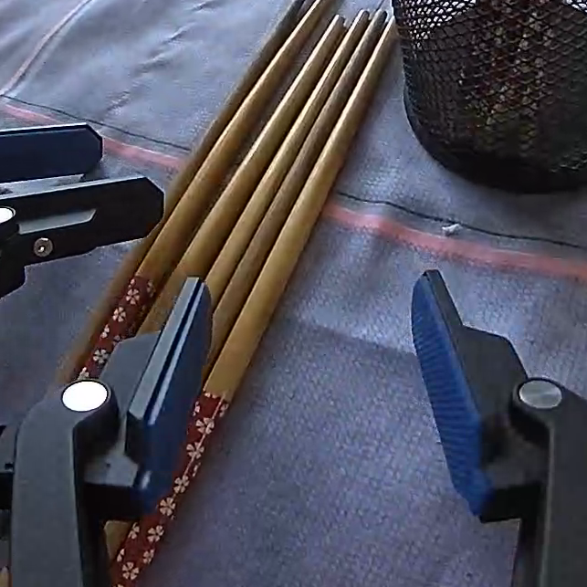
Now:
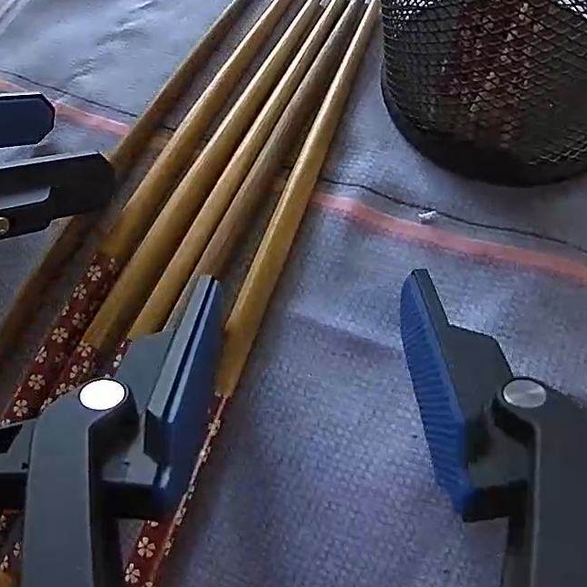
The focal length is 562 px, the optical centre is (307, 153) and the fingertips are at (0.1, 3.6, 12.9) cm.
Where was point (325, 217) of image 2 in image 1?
[352, 234]
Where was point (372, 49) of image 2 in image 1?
[390, 68]
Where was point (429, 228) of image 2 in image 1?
[453, 240]
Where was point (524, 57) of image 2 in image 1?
[537, 67]
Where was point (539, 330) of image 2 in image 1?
[561, 335]
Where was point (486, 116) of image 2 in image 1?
[503, 128]
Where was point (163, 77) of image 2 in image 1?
[196, 106]
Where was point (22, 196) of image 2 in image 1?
[62, 218]
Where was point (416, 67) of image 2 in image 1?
[433, 83]
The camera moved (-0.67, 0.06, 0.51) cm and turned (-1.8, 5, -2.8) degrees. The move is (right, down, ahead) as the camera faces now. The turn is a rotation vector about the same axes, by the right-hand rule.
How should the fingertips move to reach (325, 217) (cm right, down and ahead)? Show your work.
Match in image 1: (352, 234)
Lens distortion: small
Without the rotation = (352, 234) rotated by (1.8, -5, 2.8) degrees = (299, 217)
Disparity in x = 299 - 325 = -26 px
Pixels from centre = 299 - 307 = -8 px
Depth = (focal length * move right - pixels from centre * move ahead) / disparity = (562 * (-0.67) - (-8) * 0.51) / (-26) = (-376.54 - (-4.08)) / (-26) = -372.46 / (-26) = 14.3 cm
Right of the camera = (x - centre x) * depth / focal length = (325 - 307) * 14.3 / 562 = 0.5 cm
Down from the camera = (y - centre y) * depth / focal length = (217 - 153) * 14.3 / 562 = 1.6 cm
Offset = (right, down, depth) - fingertips = (0.5, 1.6, 14.3) - (0.1, 3.6, 12.9) = (0.4, -2.0, 1.4) cm
Between the fingers? no
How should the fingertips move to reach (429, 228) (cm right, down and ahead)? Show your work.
Match in image 1: (453, 240)
Lens distortion: small
Without the rotation = (453, 240) rotated by (1.8, -5, 2.8) degrees = (397, 226)
Disparity in x = 397 - 429 = -32 px
Pixels from centre = 397 - 307 = 90 px
Depth = (focal length * move right - pixels from centre * move ahead) / disparity = (562 * (-0.67) - 90 * 0.51) / (-32) = (-376.54 - 45.9) / (-32) = -422.44 / (-32) = 13.2 cm
Right of the camera = (x - centre x) * depth / focal length = (429 - 307) * 13.2 / 562 = 2.9 cm
Down from the camera = (y - centre y) * depth / focal length = (228 - 153) * 13.2 / 562 = 1.8 cm
Offset = (right, down, depth) - fingertips = (2.9, 1.8, 13.2) - (0.1, 3.6, 12.9) = (2.8, -1.8, 0.3) cm
Between the fingers? maybe
